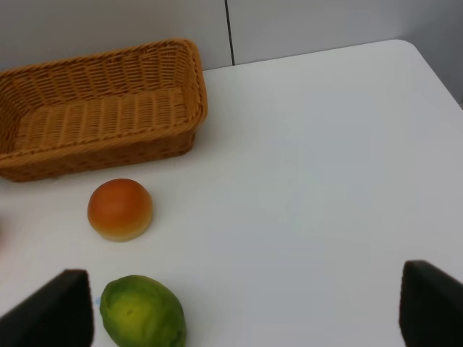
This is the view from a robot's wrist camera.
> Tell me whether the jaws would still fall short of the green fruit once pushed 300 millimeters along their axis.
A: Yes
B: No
B
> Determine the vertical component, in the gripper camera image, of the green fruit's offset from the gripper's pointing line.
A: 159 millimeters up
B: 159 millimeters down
B
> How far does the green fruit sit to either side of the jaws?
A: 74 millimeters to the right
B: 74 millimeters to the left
B
